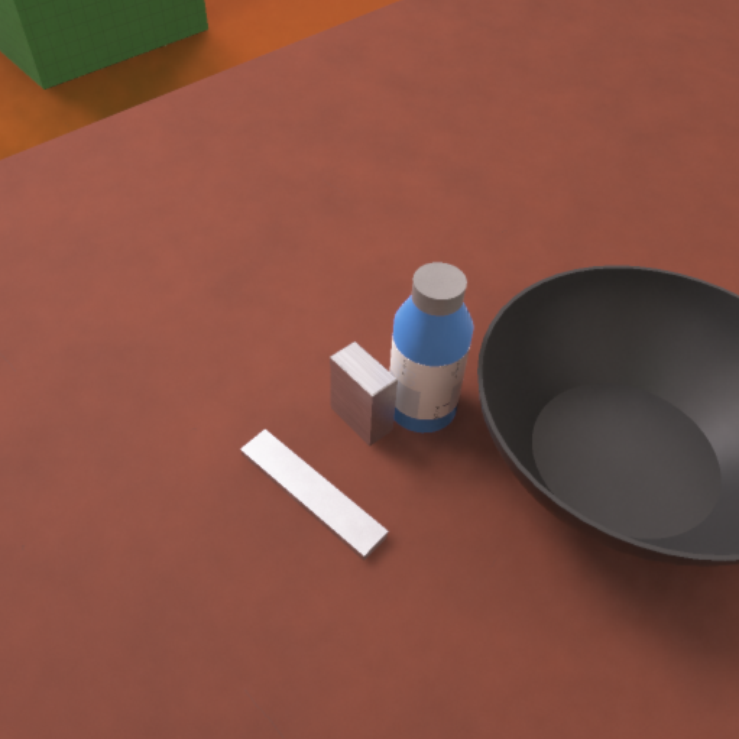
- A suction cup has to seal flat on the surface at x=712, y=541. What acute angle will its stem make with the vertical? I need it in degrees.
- 50 degrees
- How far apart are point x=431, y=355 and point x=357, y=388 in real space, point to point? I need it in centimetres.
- 5 centimeters
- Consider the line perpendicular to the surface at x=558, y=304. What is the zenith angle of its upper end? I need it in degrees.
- 65 degrees
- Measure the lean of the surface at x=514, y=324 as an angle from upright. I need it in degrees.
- 22 degrees
